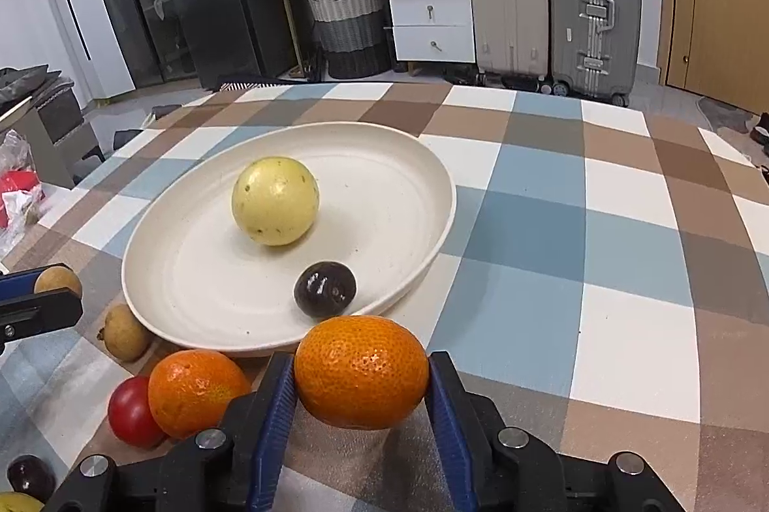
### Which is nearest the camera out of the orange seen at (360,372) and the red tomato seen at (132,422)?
the orange

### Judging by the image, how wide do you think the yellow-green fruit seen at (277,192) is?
4.8 centimetres

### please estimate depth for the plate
22.6 centimetres

